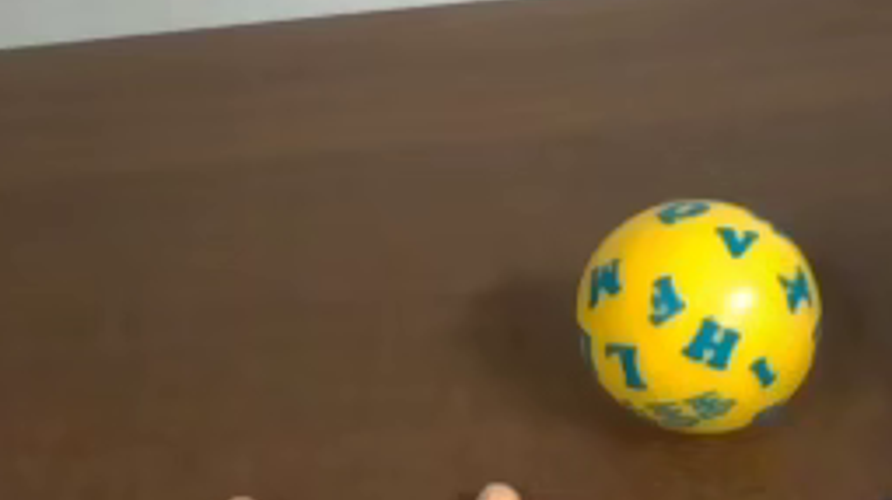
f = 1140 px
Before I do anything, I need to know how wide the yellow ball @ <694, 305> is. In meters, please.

About 0.064m.

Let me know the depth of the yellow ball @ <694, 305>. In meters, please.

About 0.298m.

